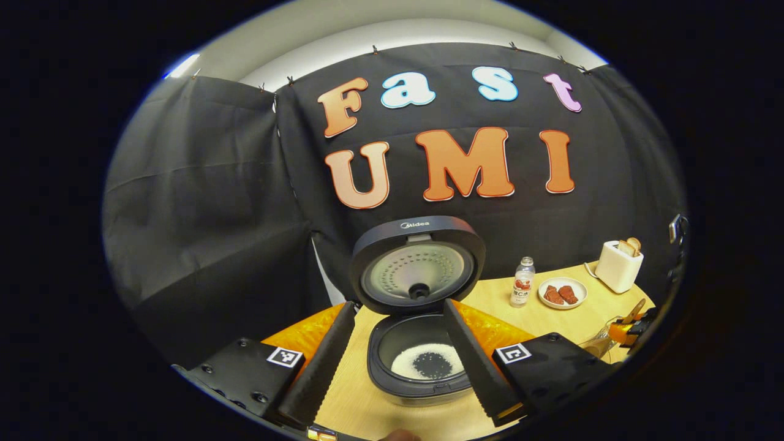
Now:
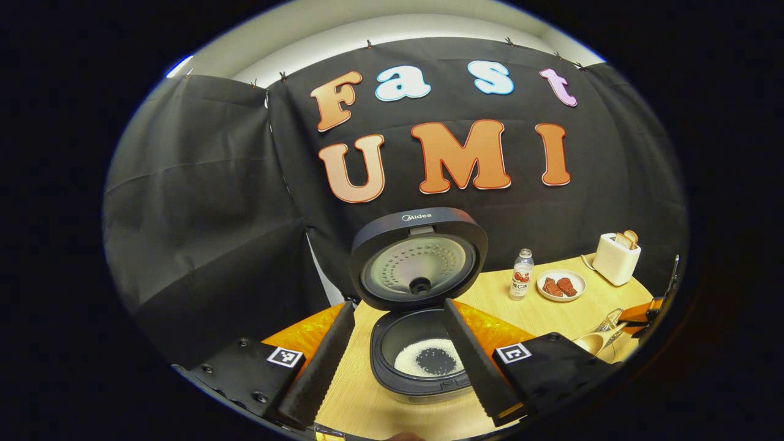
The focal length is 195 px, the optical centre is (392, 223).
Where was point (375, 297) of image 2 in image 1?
[375, 301]
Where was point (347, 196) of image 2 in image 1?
[352, 202]
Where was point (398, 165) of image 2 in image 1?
[402, 172]
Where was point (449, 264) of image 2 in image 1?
[447, 271]
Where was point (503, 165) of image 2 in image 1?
[507, 172]
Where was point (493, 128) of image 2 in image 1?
[497, 135]
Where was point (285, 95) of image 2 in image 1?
[292, 99]
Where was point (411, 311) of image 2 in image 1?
[410, 316]
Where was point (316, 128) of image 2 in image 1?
[323, 134]
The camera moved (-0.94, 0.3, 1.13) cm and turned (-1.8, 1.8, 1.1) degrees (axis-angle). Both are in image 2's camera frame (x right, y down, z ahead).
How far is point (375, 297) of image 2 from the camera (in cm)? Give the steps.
Match in image 1: (375, 301)
Lens distortion: too large to triangulate
Estimated depth ≈ 35.5 cm
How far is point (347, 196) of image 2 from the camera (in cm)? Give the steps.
Match in image 1: (352, 202)
Lens distortion: small
With the camera's turn undone = (352, 202) rotated by (1.8, -1.8, -1.1) degrees = (345, 196)
Shift in x = 345 − 347 = -2 px, too small to triangulate
Estimated depth ≈ 87.7 cm
